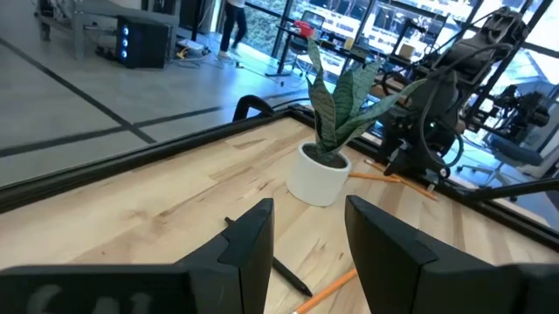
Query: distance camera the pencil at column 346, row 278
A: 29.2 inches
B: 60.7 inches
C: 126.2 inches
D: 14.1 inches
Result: D
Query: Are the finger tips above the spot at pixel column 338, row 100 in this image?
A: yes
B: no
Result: B
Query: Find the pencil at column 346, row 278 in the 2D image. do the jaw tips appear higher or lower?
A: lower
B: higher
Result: B
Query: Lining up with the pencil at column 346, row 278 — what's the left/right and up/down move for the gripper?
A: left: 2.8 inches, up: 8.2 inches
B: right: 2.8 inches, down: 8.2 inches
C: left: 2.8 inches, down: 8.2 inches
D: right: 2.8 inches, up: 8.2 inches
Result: B
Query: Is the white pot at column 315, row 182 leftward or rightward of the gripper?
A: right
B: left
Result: A
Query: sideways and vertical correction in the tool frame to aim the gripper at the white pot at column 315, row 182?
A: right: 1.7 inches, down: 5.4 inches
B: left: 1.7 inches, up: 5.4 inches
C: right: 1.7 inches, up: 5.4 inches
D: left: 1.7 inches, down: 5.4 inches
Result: A
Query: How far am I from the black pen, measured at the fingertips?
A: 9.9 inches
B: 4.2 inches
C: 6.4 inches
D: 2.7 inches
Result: A
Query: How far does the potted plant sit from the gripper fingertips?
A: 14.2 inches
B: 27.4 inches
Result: A
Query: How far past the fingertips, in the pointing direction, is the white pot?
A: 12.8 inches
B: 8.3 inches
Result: A
